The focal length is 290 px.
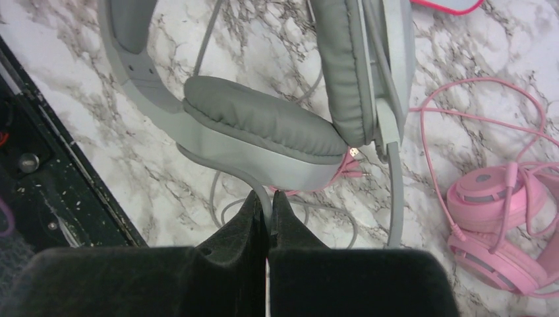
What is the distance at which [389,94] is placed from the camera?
6.04 inches

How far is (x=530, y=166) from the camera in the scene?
42.5 centimetres

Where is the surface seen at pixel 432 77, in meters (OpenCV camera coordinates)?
(0.227, -0.124, 0.425)

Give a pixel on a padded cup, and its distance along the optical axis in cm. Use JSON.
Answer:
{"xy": [264, 126], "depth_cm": 15.4}

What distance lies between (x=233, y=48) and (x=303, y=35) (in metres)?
0.107

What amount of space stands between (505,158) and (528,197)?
12.7cm

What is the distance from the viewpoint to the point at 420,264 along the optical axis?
0.032m

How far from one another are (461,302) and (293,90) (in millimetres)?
407

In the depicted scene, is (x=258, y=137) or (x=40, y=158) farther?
(x=40, y=158)

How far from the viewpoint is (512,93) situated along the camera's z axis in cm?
42.4

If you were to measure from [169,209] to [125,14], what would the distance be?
308mm

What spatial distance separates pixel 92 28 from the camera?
17.02 inches

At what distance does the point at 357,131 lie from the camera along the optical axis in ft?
0.549

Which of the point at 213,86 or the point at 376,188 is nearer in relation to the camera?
the point at 213,86

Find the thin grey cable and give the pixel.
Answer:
(213, 195)

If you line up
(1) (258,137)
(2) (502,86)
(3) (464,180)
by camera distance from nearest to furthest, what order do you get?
(1) (258,137), (3) (464,180), (2) (502,86)

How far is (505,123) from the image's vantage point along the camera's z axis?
406 millimetres

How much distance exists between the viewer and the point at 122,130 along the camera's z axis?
1.416ft

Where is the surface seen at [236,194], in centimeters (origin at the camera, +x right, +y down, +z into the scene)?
(-6.7, 5.1, 42.9)
